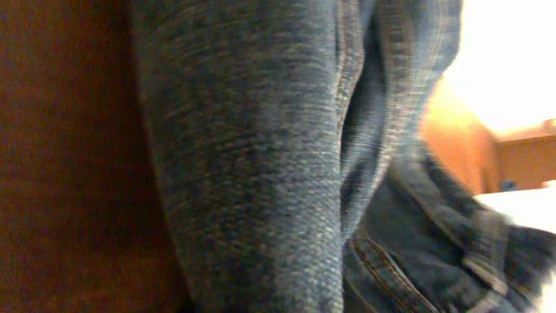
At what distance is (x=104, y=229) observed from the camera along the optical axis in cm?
10.1

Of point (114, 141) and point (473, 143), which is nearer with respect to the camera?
point (114, 141)

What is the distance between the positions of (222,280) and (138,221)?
0.193 ft

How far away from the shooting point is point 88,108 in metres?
0.10

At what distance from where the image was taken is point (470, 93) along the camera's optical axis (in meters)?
0.63

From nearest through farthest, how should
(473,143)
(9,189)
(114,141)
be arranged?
(9,189), (114,141), (473,143)

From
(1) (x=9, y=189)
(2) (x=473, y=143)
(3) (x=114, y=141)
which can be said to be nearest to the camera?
(1) (x=9, y=189)

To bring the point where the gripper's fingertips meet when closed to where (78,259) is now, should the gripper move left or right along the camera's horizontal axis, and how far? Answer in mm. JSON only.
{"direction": "left", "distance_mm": 67}

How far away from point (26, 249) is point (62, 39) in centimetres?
7.1

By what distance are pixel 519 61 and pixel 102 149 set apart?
2.171 feet

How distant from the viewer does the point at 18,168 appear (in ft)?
0.28

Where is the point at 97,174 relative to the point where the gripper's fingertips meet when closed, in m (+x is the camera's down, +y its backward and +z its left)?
(-0.027, -0.007, 0.065)

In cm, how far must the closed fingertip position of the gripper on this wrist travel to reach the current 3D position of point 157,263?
5.2

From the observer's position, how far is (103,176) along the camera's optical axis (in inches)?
4.05

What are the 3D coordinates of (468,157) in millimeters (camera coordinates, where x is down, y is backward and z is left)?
(1, -566, -383)

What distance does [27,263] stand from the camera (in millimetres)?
86

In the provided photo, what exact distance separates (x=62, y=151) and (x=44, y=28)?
1.67 inches

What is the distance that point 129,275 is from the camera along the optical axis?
105mm

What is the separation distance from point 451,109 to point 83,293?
1.923 ft

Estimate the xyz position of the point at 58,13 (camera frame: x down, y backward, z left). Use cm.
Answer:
(-5.0, -9.8, 7.8)

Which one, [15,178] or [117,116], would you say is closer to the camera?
[15,178]

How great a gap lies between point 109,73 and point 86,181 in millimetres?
42

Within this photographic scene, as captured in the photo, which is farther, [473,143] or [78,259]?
[473,143]

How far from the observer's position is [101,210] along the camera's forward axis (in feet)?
0.33

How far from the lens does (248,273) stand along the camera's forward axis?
2.75 inches

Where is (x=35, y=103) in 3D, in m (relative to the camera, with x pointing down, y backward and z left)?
(-0.017, -0.091, 0.080)
